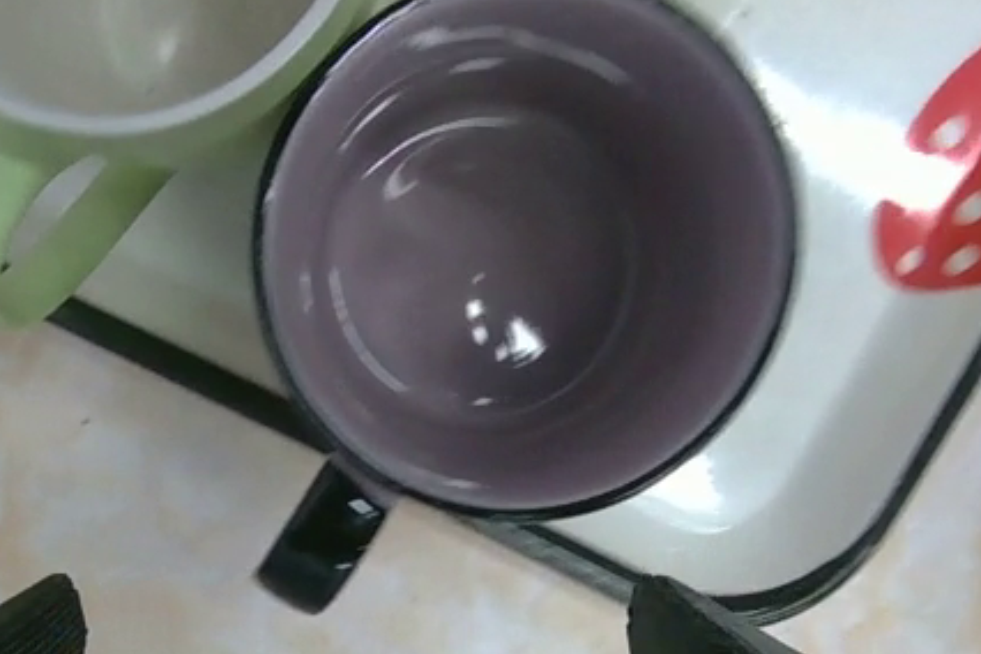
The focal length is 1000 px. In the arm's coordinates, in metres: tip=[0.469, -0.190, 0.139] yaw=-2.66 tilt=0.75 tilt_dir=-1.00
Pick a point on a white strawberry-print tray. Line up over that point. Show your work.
White strawberry-print tray: pixel (945, 42)
Going straight down, the gripper lands at: (370, 550)
Offset right in the picture: about 0.133 m
Offset up in the picture: about 0.111 m
Picture right, in the arm's axes = (cos(yaw), sin(yaw)) = (cos(-2.66), sin(-2.66)) = (-0.886, -0.463)
Picture up, in the arm's axes = (-sin(yaw), cos(yaw)) = (0.463, -0.886)
Move = offset right * picture right + offset up * picture up = 0.133 * (-0.886, -0.463) + 0.111 * (0.463, -0.886) = (-0.066, -0.160) m
Goal = tip + move = (0.469, -0.190) + (-0.066, -0.160) = (0.403, -0.350) m
Length of the move = sqrt((-0.066)^2 + (-0.160)^2) = 0.173 m
Lined up to begin with (within 0.02 m)? 0.173 >= 0.02, so no
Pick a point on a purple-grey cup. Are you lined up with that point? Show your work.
Purple-grey cup: pixel (523, 199)
Going straight down, the gripper lands at: (370, 550)
Offset right in the picture: about 0.033 m
Offset up in the picture: about 0.073 m
Picture right, in the arm's axes = (cos(yaw), sin(yaw)) = (cos(-2.66), sin(-2.66)) = (-0.886, -0.463)
Picture up, in the arm's axes = (-sin(yaw), cos(yaw)) = (0.463, -0.886)
Move = offset right * picture right + offset up * picture up = 0.033 * (-0.886, -0.463) + 0.073 * (0.463, -0.886) = (0.005, -0.080) m
Goal = tip + move = (0.469, -0.190) + (0.005, -0.080) = (0.474, -0.270) m
Length of the move = sqrt(0.005^2 + (-0.080)^2) = 0.080 m
Lined up (within 0.02 m)? 0.080 >= 0.02, so no
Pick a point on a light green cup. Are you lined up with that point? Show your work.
Light green cup: pixel (132, 35)
Going straight down, the gripper lands at: (370, 550)
Offset right in the picture: about -0.062 m
Offset up in the picture: about 0.112 m
Picture right, in the arm's axes = (cos(yaw), sin(yaw)) = (cos(-2.66), sin(-2.66)) = (-0.886, -0.463)
Picture up, in the arm's axes = (-sin(yaw), cos(yaw)) = (0.463, -0.886)
Move = offset right * picture right + offset up * picture up = -0.062 * (-0.886, -0.463) + 0.112 * (0.463, -0.886) = (0.107, -0.071) m
Goal = tip + move = (0.469, -0.190) + (0.107, -0.071) = (0.576, -0.261) m
Length of the move = sqrt(0.107^2 + (-0.071)^2) = 0.128 m
Lined up (within 0.02 m)? 0.128 >= 0.02, so no
